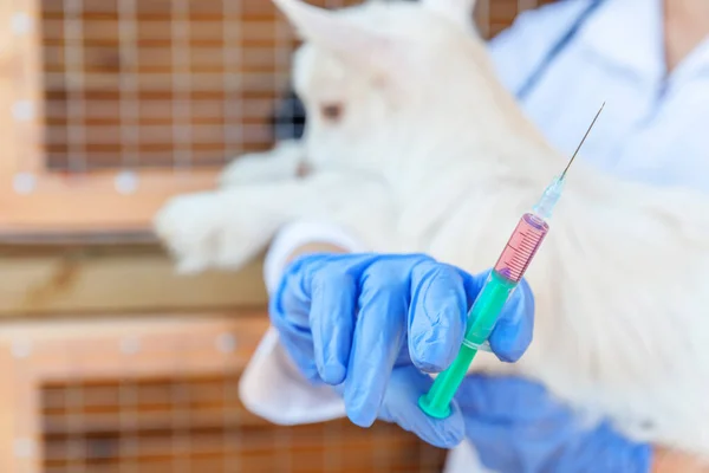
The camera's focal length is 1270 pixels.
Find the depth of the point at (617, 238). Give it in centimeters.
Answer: Approximately 66.5 cm
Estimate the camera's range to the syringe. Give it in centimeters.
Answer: Approximately 50.7 cm
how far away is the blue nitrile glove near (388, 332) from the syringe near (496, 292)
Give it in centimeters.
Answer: Approximately 4.9 cm
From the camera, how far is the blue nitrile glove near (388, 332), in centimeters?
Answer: Approximately 52.3 cm
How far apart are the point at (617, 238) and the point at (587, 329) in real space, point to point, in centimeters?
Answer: Approximately 5.0 cm
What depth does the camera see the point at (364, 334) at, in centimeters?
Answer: Approximately 52.1 cm
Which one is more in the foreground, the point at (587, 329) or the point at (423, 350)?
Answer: The point at (423, 350)
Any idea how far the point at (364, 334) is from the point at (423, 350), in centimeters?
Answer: Approximately 3.8 cm
